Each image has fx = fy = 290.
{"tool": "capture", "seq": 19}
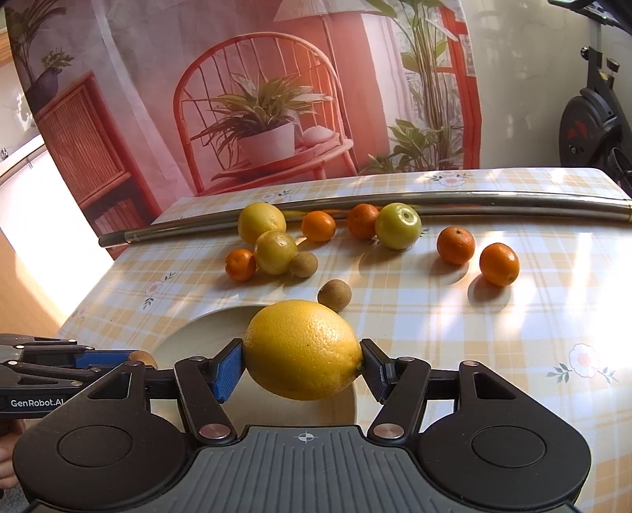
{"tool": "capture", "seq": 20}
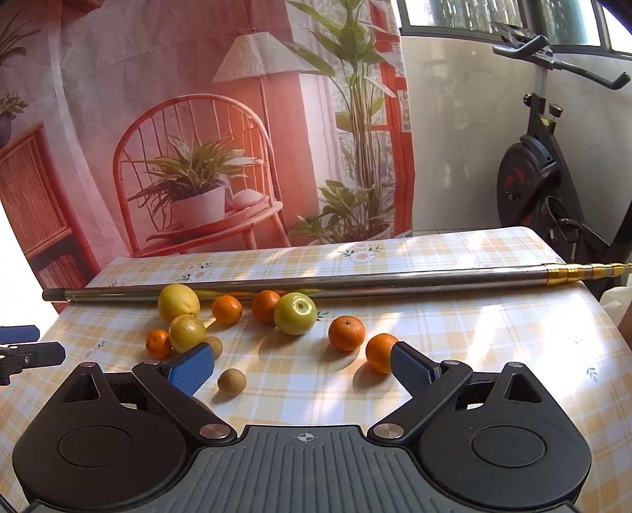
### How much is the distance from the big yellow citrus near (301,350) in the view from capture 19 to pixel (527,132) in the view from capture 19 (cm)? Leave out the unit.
149.5

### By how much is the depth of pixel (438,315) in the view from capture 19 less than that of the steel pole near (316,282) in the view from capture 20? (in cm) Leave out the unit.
14.1

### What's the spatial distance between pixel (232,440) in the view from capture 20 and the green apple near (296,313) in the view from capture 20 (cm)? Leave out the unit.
25.3

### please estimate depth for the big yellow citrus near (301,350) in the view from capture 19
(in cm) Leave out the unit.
11.7

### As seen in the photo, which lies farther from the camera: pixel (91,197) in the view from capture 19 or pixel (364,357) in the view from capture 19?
pixel (91,197) in the view from capture 19

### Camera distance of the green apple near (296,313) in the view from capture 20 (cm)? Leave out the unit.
30.7

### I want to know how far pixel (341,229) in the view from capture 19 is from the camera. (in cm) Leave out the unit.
34.8

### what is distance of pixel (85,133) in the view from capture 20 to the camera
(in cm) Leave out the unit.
48.3

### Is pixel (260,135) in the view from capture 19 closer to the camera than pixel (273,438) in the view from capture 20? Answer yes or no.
No.

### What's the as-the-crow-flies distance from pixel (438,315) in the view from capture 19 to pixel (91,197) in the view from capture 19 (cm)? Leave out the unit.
77.6

